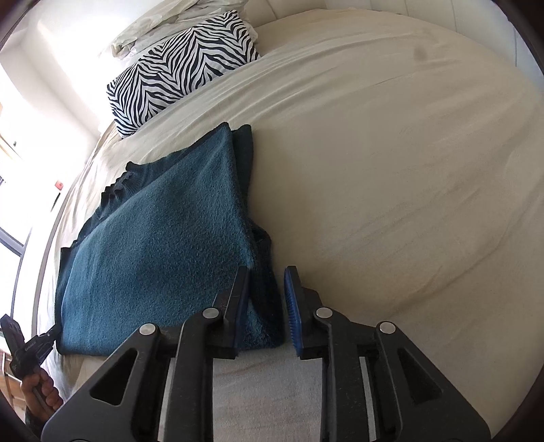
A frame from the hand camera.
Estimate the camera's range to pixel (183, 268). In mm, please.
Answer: 168
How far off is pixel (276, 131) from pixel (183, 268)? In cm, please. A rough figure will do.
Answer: 18
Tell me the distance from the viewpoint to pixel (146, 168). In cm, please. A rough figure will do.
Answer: 31
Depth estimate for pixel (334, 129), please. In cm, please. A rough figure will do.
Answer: 19
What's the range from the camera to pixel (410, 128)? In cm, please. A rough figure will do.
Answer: 16
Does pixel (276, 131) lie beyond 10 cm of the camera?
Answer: yes
